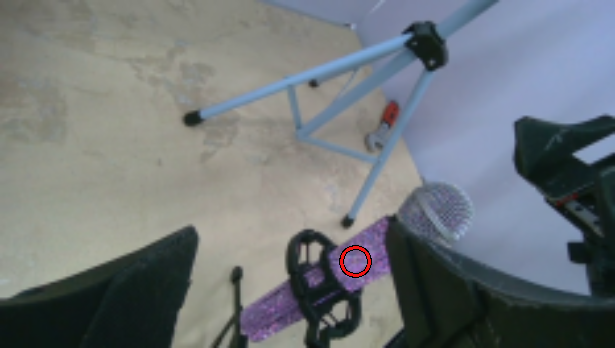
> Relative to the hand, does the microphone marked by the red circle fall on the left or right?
right
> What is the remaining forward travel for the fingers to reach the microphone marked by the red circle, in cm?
about 3.8 centimetres
